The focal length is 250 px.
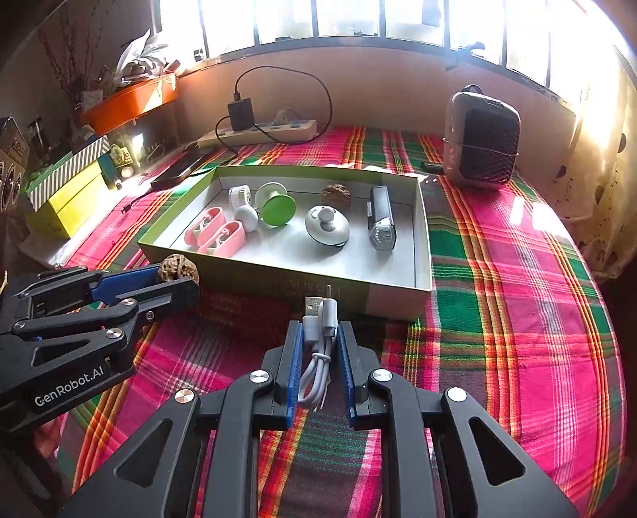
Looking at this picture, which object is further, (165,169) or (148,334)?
(165,169)

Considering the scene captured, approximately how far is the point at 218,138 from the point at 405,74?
412 millimetres

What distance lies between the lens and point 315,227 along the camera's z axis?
19.9cm

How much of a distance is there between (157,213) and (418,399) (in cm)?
35.6

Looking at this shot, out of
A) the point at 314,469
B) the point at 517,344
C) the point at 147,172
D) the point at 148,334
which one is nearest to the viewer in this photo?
the point at 314,469

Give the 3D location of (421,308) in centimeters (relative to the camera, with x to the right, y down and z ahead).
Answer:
(6.6, 2.6, 14.3)

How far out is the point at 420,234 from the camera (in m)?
0.188

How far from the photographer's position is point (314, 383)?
0.106 meters

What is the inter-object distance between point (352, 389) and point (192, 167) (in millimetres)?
420

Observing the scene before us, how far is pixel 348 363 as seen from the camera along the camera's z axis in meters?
0.087

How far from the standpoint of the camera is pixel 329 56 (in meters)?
0.372

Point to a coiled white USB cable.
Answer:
(319, 339)

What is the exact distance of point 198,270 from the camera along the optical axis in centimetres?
17.7

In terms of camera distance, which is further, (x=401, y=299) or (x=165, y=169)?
(x=165, y=169)

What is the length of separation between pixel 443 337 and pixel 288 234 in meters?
0.158

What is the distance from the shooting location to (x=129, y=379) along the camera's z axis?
131 mm

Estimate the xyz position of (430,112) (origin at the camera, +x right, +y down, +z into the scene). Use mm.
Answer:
(248, -334, 412)

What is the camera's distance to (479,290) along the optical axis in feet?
0.551

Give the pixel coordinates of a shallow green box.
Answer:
(422, 239)
